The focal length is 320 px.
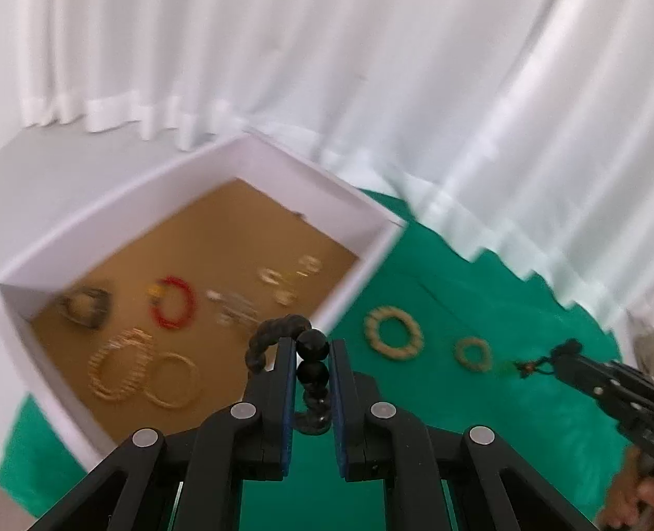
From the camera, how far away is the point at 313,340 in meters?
0.13

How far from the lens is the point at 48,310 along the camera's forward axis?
30.2 centimetres

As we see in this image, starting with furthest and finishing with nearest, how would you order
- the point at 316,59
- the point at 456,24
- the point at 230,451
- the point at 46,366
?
1. the point at 316,59
2. the point at 456,24
3. the point at 46,366
4. the point at 230,451

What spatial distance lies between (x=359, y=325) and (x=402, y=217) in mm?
295

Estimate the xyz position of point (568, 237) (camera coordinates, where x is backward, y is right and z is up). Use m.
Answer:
(-0.626, 0.600, 0.068)

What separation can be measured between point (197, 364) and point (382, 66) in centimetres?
51.7

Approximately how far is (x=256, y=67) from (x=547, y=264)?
80.4 centimetres

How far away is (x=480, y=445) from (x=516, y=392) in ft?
1.69

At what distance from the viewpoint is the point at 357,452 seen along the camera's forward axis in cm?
7.4

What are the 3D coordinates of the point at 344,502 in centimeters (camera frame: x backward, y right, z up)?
(-29.0, 2.4, -26.8)

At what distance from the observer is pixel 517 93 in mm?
444

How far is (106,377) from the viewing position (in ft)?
0.95

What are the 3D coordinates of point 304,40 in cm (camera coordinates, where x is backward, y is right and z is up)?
(-45.4, -3.3, 38.9)

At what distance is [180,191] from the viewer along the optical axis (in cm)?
45.3

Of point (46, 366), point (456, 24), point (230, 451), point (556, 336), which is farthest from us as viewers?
point (556, 336)

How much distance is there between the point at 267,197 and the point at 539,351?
24.48 inches

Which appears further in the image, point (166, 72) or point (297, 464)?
point (166, 72)

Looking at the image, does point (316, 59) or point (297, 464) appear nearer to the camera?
point (297, 464)

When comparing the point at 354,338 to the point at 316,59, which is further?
the point at 316,59

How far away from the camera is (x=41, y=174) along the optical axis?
444 millimetres

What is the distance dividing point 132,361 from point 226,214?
0.28 metres

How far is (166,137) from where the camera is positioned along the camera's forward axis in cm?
62.4

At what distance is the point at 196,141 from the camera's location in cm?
61.0
